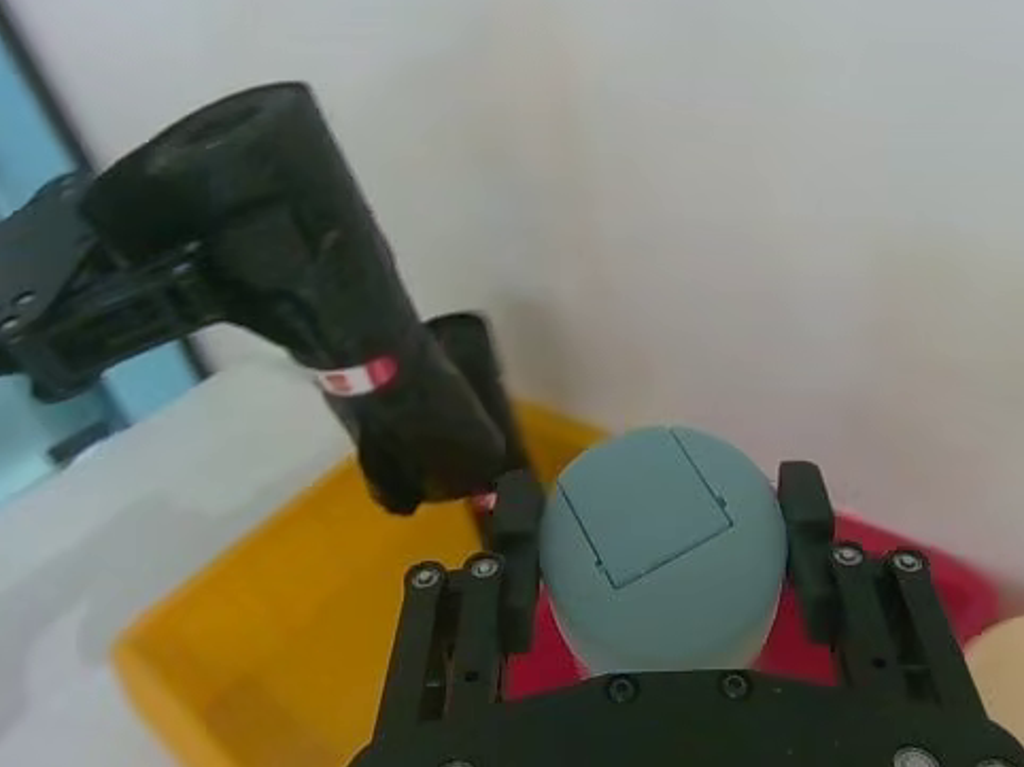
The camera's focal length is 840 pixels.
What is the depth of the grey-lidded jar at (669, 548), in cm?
15.4
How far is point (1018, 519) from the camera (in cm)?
33.2
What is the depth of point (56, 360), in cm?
20.9
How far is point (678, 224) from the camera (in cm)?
36.3
